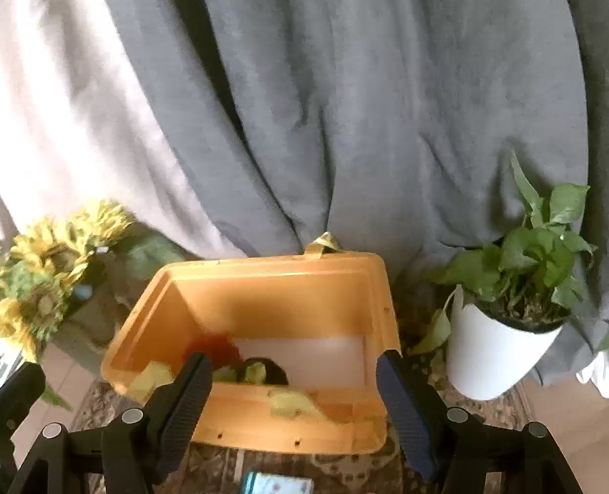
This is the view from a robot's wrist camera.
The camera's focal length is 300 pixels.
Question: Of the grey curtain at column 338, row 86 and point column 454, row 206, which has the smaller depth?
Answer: grey curtain at column 338, row 86

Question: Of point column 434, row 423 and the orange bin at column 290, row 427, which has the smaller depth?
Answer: point column 434, row 423

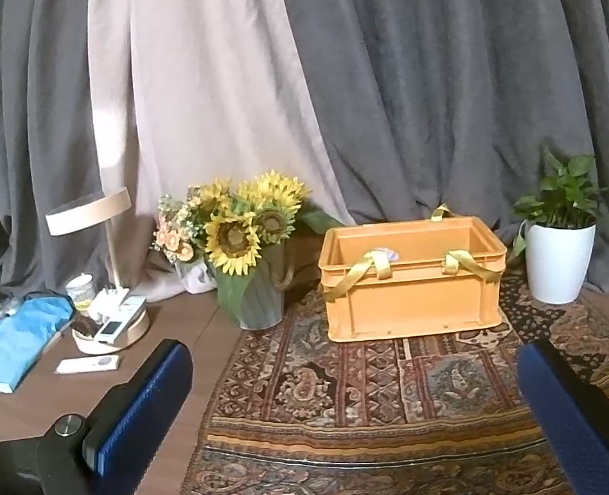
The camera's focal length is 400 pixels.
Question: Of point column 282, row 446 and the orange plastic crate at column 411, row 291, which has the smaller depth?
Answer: point column 282, row 446

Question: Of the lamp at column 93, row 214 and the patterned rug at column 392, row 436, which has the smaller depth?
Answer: patterned rug

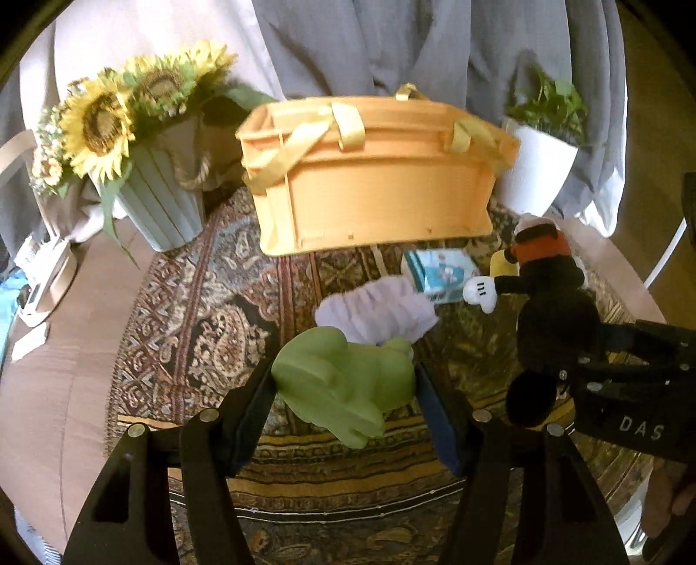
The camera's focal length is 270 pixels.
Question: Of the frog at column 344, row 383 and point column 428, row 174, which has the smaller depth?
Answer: frog at column 344, row 383

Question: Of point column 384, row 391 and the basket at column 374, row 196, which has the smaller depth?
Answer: point column 384, row 391

